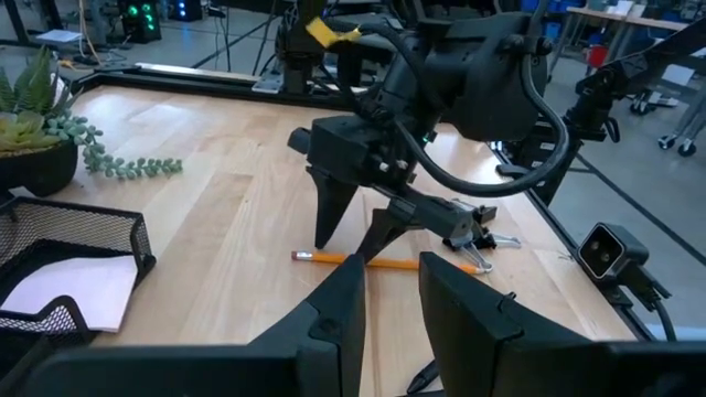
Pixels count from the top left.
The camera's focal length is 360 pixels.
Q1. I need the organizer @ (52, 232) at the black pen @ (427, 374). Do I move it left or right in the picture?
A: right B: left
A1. A

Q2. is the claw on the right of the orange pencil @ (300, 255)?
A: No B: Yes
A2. B

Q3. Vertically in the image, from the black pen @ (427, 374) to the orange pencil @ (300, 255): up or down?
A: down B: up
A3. B

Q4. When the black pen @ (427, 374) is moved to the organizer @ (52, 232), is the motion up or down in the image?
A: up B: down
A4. A

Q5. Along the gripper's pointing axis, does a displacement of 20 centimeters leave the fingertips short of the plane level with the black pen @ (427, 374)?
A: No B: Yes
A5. A

